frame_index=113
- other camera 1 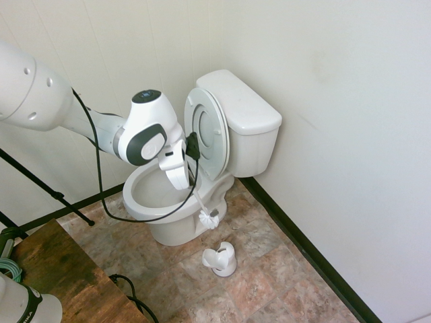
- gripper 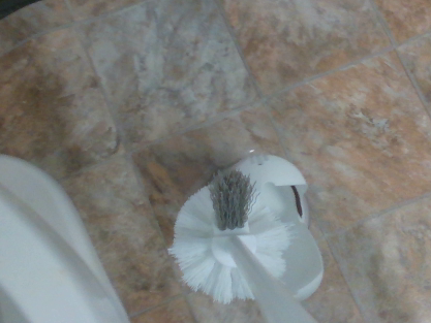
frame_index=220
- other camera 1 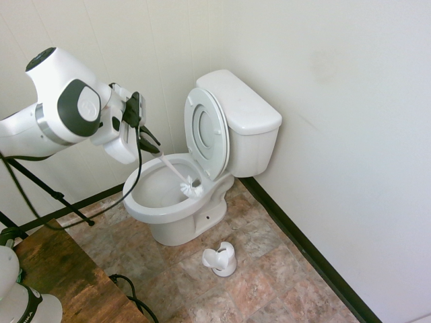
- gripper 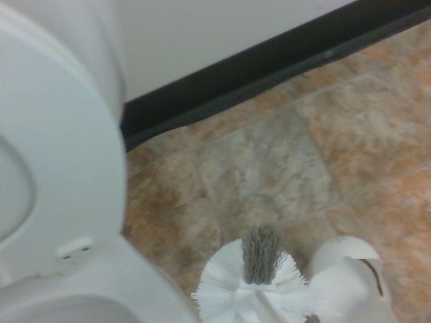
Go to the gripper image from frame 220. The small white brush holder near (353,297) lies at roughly eighty-three centimetres from the camera.
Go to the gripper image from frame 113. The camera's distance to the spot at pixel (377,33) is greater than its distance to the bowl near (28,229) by forty-three centimetres.
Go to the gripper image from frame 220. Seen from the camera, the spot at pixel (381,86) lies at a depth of one hundred eleven centimetres.
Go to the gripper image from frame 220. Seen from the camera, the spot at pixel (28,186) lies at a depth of fifty centimetres.
